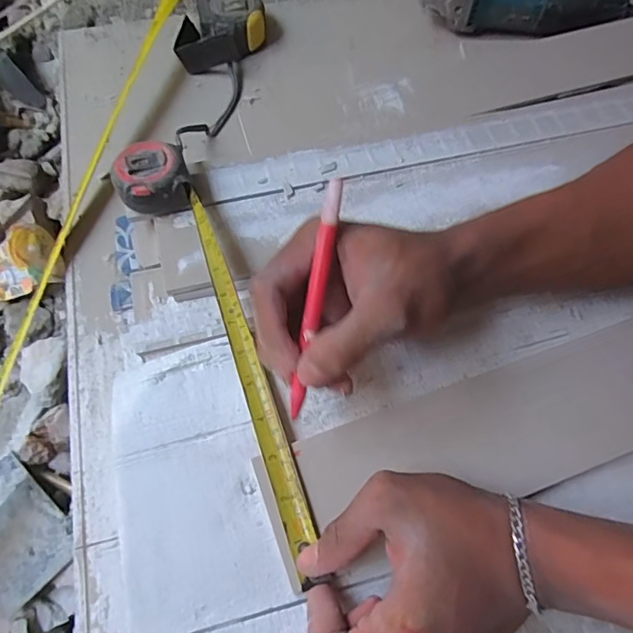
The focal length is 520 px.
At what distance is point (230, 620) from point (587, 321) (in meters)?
0.303

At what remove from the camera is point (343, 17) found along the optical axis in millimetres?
664

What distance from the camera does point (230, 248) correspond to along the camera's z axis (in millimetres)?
434

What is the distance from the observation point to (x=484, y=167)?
1.574ft

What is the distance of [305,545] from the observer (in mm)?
293

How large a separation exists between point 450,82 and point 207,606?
1.864 feet

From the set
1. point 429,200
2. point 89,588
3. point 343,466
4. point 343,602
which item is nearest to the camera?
point 343,602

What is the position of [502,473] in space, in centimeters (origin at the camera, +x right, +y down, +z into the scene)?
(11.4, 9.6, 31.9)

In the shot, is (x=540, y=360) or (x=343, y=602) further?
(x=540, y=360)

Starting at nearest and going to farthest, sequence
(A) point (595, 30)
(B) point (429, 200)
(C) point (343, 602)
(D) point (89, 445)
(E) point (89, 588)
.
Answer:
(C) point (343, 602) < (E) point (89, 588) < (D) point (89, 445) < (B) point (429, 200) < (A) point (595, 30)

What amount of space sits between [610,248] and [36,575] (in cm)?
49.8

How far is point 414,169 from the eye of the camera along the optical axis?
1.570ft

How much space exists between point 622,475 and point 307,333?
214 millimetres

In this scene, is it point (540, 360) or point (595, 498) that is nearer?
point (595, 498)

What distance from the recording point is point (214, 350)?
360 millimetres

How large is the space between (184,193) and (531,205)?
26.8cm

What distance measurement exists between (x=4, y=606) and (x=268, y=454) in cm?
28.5

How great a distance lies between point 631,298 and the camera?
1.257 ft

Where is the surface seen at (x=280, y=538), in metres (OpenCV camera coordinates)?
(-0.021, 0.129, 0.303)

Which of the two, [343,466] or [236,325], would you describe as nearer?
[343,466]

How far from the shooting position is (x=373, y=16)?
0.664 metres

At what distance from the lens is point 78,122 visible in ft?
1.829

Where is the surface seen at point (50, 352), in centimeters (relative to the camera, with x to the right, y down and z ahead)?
(-25.3, 3.5, 49.6)
